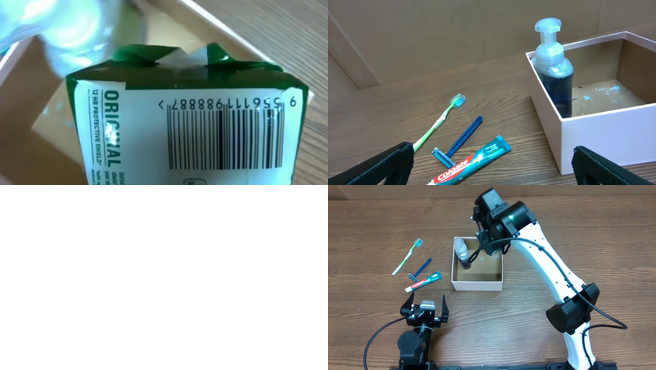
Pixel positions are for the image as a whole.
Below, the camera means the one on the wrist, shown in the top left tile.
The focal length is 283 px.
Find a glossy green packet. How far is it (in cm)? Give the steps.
Pixel: (193, 147)
Endpoints: (81, 151), (297, 151)
Size in pixels = 297 - 81 = 216 px
True size ~ 5.0 cm
Depth = focal length * true size / size in pixels = 283 * 5.0 / 216 = 6.6 cm
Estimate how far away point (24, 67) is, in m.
0.218
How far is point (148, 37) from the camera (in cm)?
29.5
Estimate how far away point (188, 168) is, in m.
0.064
